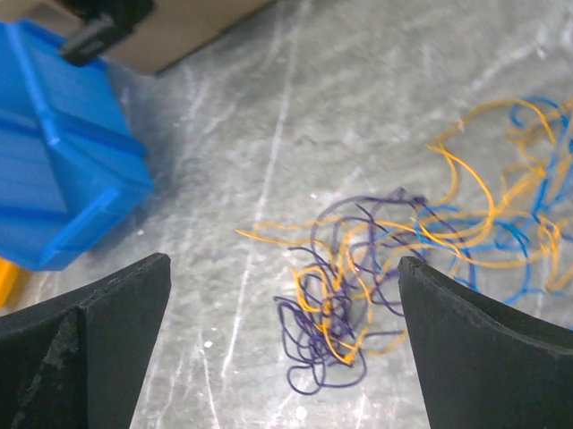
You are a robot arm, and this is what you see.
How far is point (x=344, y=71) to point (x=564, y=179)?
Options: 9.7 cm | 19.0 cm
19.0 cm
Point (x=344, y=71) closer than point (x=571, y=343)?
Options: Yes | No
No
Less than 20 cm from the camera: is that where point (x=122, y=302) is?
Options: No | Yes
Yes
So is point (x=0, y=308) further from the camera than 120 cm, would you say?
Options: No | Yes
No
